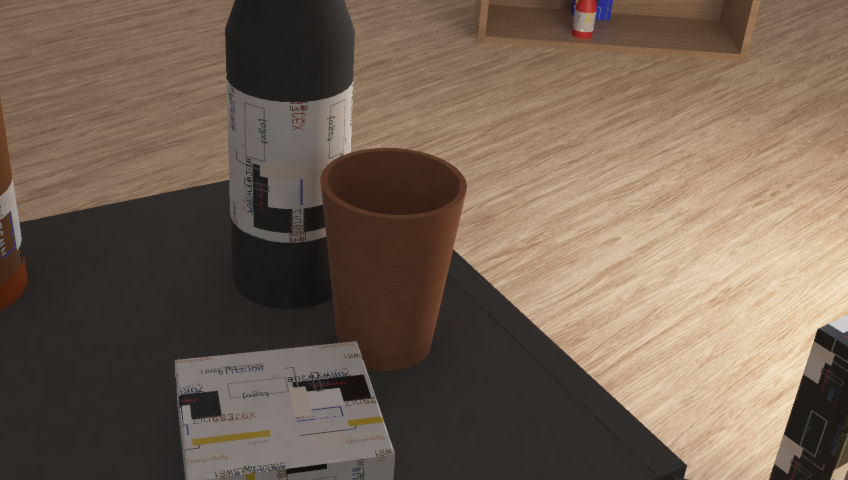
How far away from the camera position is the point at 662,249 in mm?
1579

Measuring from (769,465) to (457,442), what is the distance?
0.83 m

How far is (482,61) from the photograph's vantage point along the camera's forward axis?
2.15 meters

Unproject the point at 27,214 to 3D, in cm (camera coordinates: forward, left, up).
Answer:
(154.1, 56.6, 3.6)

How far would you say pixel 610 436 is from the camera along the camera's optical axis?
48.4 centimetres

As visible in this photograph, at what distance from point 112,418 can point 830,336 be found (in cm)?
66.3

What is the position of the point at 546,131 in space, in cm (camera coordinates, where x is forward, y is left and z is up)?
(189.3, -21.5, 19.0)

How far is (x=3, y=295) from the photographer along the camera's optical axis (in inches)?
20.85

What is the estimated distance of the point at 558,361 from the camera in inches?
20.74

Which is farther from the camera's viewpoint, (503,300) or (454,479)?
(503,300)

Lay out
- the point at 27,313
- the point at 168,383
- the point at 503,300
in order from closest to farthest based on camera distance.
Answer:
the point at 168,383
the point at 27,313
the point at 503,300

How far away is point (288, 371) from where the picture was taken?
46.3 centimetres

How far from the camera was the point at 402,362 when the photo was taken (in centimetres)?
51.1

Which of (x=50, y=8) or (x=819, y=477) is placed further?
(x=50, y=8)

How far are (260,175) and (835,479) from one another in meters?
0.69

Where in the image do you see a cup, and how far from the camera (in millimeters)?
(390,250), 467 millimeters

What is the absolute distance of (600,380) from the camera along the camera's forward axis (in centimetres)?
130.8

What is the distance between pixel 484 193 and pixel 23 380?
123.7 centimetres
